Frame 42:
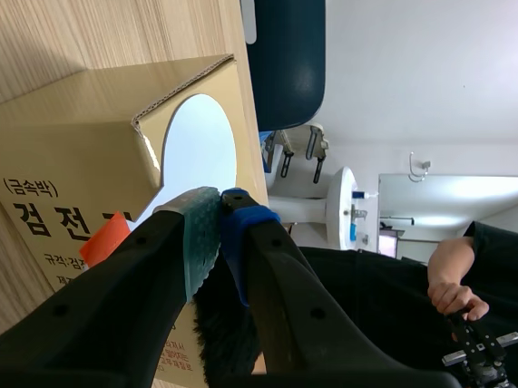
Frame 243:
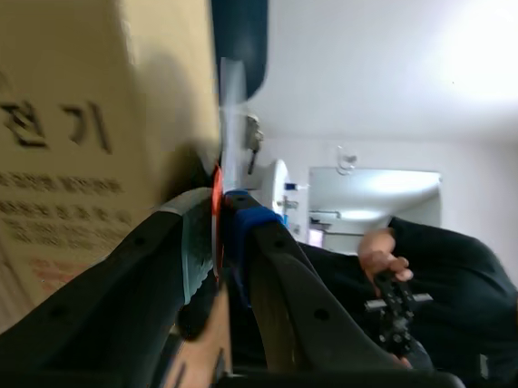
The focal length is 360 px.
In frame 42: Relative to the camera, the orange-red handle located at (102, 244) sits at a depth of 10.7 cm.
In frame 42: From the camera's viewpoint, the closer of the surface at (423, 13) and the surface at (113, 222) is the surface at (113, 222).
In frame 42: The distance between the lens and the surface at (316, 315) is 7.0 cm.
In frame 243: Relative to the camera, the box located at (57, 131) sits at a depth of 14.0 cm.
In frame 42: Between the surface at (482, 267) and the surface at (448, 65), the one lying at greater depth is the surface at (448, 65).
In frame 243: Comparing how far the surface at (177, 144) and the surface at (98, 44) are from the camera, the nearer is the surface at (98, 44).
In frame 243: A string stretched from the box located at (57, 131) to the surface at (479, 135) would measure 222.3 cm.
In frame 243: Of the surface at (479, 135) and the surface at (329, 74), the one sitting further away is the surface at (479, 135).
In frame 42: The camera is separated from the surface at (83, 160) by 14.0 cm.
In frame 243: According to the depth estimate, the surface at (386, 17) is 126.1 cm from the camera.
